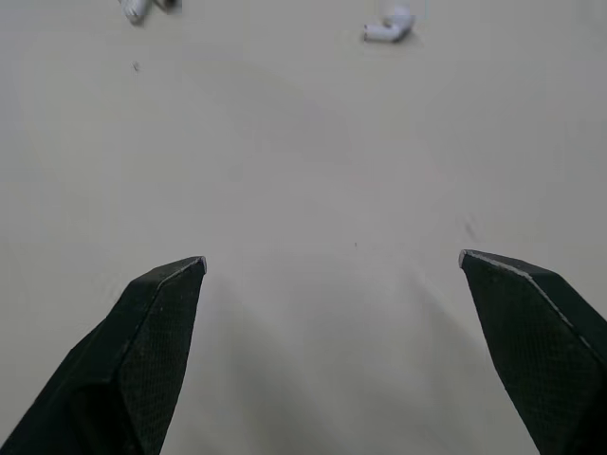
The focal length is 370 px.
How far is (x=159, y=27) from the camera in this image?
0.665 feet

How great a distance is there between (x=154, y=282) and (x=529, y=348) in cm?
7.6

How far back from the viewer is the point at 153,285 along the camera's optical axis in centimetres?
7.4

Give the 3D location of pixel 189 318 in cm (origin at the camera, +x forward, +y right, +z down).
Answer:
(9.0, -2.8, 2.2)

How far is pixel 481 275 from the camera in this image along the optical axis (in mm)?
94

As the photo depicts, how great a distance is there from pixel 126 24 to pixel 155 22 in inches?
0.60

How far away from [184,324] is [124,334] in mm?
24

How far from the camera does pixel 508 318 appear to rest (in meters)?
0.079

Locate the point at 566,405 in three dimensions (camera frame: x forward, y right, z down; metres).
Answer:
(0.062, 0.044, 0.030)

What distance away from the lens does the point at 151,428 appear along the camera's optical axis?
66 mm

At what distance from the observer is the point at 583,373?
59mm

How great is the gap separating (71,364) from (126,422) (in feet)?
0.043

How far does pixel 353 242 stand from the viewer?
140 millimetres

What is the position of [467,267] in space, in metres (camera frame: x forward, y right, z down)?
(0.102, 0.045, 0.011)

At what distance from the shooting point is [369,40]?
0.202 meters

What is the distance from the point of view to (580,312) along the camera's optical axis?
65 mm

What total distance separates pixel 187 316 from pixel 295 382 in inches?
1.77

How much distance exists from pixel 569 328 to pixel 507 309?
0.057 ft
